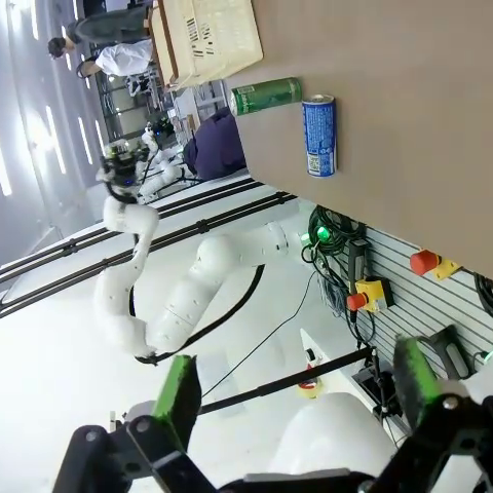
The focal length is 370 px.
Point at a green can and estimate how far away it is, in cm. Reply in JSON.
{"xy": [254, 98], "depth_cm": 61.9}
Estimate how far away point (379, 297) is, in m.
0.880
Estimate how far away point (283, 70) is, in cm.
69.0
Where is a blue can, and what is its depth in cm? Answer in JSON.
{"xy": [319, 118], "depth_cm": 56.0}
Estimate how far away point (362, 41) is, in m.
0.442
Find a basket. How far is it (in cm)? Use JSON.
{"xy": [209, 38], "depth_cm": 68.7}
